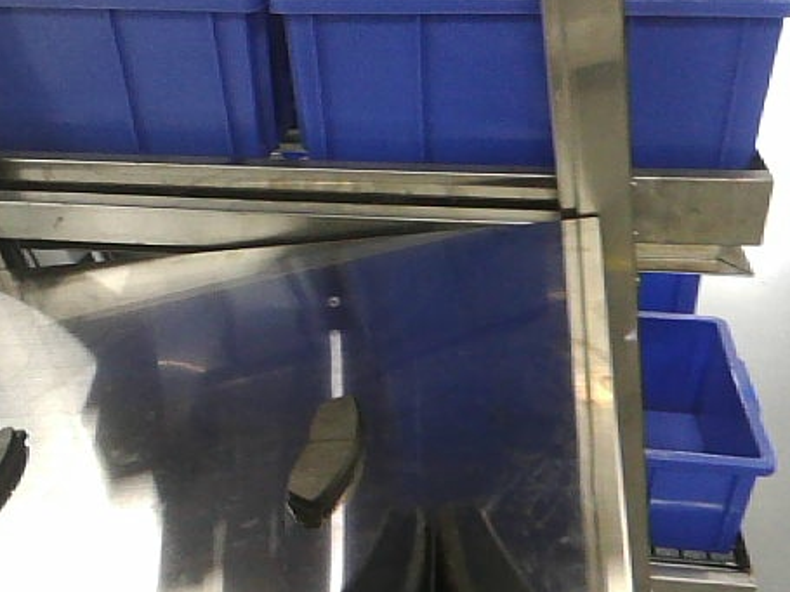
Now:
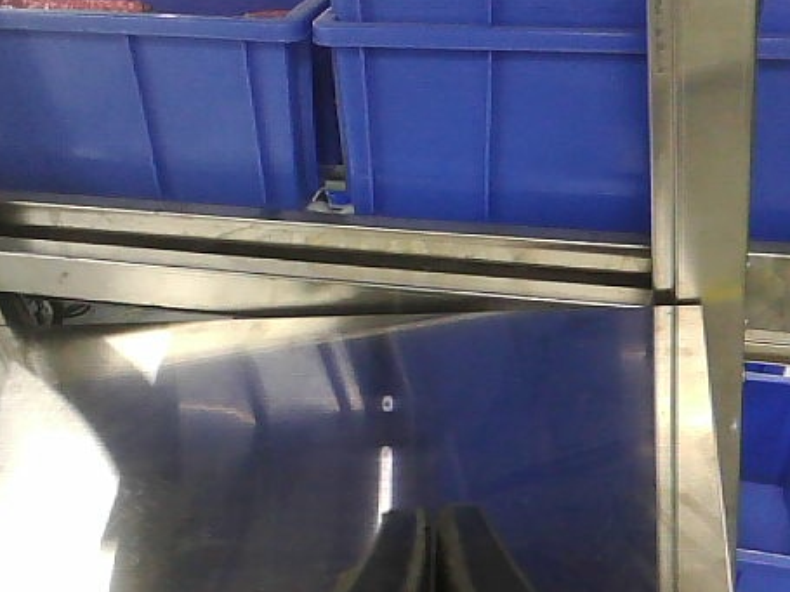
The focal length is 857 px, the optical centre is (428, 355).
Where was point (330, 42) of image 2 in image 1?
[284, 10]
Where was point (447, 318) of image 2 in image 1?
[392, 240]
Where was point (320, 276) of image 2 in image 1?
[283, 212]
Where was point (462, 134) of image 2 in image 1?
[398, 88]
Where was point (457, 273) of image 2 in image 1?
[399, 204]
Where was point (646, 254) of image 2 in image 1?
[554, 182]
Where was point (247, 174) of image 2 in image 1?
[215, 130]
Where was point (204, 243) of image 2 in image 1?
[179, 190]
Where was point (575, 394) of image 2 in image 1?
[497, 284]
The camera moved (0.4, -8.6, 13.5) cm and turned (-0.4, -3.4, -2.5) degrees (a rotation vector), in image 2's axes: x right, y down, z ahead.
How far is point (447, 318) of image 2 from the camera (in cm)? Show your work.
Match in image 1: (392, 240)
Lens distortion: small
With the camera's turn undone = (392, 240) rotated by (0.4, 3.4, 2.5) degrees = (448, 234)
Parallax in y = 234 − 318 = -84 px
Pixels from centre = 234 − 355 = -121 px
Depth = (focal length × move down − pixels from centre × move ahead) ÷ parallax = (857 × (-8.6) − (-121) × 13.5) ÷ (-84) = (-7370.2 − (-1633.5)) ÷ (-84) = -5736.7 ÷ (-84) = 68.3 cm
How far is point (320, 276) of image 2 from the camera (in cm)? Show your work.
Match in image 1: (283, 212)
Lens distortion: small
With the camera's turn undone = (283, 212) rotated by (0.4, 3.4, 2.5) degrees = (341, 202)
Parallax in y = 202 − 276 = -74 px
Pixels from centre = 202 − 355 = -153 px
Depth = (focal length × move down − pixels from centre × move ahead) ÷ parallax = (857 × (-8.6) − (-153) × 13.5) ÷ (-74) = (-7370.2 − (-2065.5)) ÷ (-74) = -5304.7 ÷ (-74) = 71.7 cm
